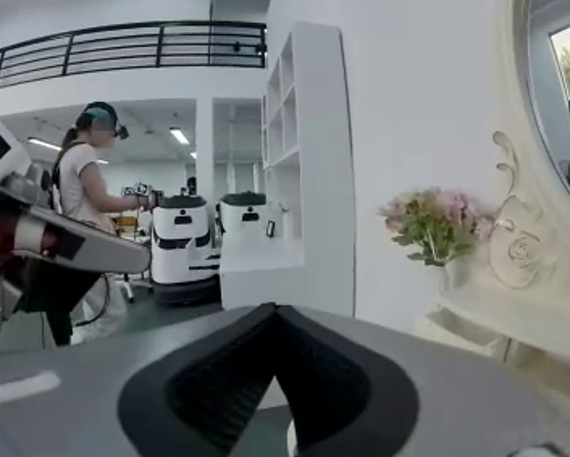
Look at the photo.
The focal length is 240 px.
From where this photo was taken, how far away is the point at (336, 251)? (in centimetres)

Approximately 107.4 centimetres

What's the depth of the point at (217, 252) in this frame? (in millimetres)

Approximately 1767 millimetres

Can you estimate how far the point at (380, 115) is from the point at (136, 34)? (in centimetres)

Approximately 369.8 centimetres

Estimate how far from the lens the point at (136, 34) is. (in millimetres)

Approximately 2405 millimetres

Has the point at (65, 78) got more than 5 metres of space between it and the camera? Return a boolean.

False

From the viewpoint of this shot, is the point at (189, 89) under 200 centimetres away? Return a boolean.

False

